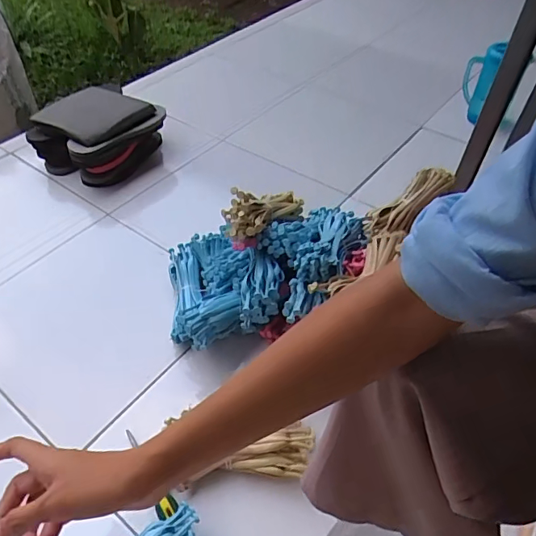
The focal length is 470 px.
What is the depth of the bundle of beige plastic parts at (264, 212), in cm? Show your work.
Endpoints: (221, 210), (299, 215)
Actual span ≈ 13.8 cm
Span in pixels = √((299 − 221)² + (215 − 210)²) = 78 px
Depth = focal length × actual span / span in pixels = 470 × 13.8 / 78 = 83.2 cm
